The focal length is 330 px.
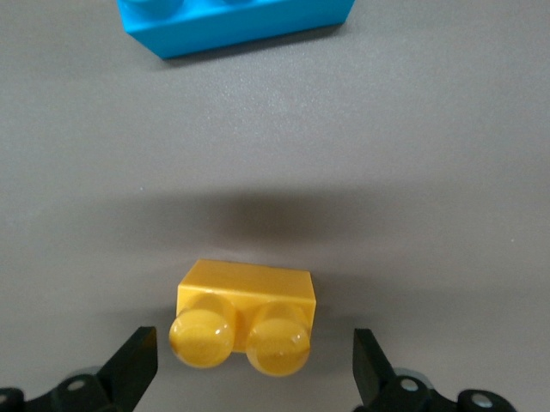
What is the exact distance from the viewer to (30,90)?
0.166 meters

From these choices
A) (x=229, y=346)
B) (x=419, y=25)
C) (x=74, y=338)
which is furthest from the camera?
(x=74, y=338)

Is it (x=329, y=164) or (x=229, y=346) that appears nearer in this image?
(x=229, y=346)

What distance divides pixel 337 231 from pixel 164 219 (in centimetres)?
9.3

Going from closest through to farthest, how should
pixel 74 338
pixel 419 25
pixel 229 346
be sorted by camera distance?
1. pixel 229 346
2. pixel 419 25
3. pixel 74 338

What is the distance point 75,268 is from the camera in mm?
183

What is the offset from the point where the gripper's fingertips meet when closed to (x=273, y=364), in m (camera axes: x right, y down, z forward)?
(0.009, 0.001, -0.030)

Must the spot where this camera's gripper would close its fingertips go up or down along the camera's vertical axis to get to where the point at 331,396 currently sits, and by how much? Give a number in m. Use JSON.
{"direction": "down", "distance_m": 0.050}

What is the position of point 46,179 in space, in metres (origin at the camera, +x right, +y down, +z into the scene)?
(-0.122, -0.016, 0.174)

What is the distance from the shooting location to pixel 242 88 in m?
0.166

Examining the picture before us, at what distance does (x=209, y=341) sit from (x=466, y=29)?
187mm

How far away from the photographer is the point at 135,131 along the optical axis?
0.556 ft

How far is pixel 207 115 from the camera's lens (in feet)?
0.552

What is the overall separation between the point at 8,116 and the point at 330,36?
16.7 cm

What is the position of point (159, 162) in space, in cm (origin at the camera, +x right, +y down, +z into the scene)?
(-6.1, -2.4, 17.2)

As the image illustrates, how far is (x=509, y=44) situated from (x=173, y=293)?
21.6cm

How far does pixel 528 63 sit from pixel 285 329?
0.174 m

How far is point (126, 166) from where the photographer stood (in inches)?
6.80

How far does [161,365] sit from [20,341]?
0.082 m

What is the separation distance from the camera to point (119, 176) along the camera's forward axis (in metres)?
0.174

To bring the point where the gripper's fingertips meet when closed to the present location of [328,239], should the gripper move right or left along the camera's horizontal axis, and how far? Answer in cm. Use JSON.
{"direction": "right", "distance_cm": 3.8}

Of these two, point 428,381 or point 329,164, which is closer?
point 329,164

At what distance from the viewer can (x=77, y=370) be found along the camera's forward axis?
193 millimetres

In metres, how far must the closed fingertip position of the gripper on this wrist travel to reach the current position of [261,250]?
0.044

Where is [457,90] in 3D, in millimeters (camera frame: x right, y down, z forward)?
(90, -60, 166)

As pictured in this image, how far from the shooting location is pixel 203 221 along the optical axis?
0.585 ft
